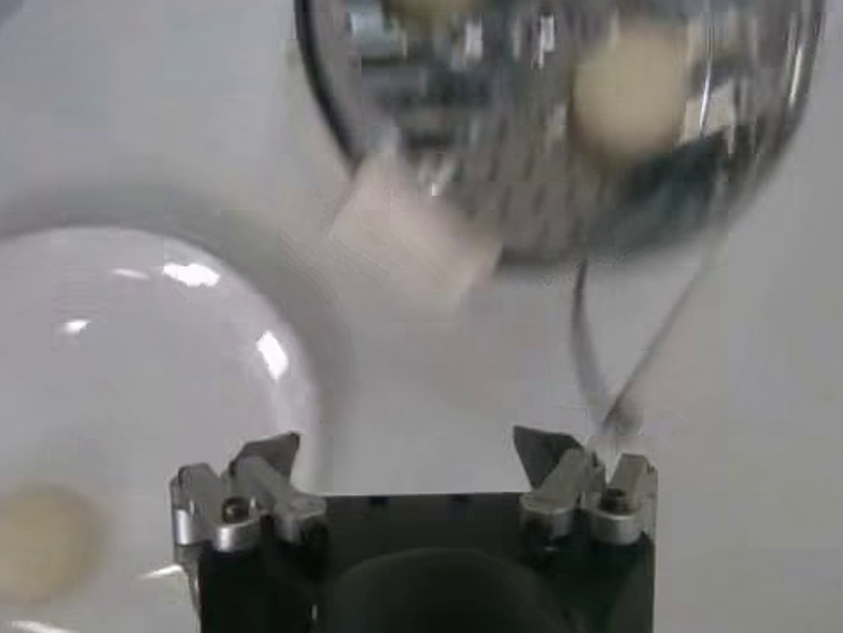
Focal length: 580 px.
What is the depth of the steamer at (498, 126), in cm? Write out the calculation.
True size ≈ 26.7 cm
Endpoints: (328, 126), (798, 126)
Apparent size = 798 − 328 = 470 px
Depth = focal length × true size / apparent size = 580 × 26.7 / 470 = 32.9 cm
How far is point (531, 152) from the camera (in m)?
0.367
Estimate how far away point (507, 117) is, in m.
0.360
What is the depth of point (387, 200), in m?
0.295
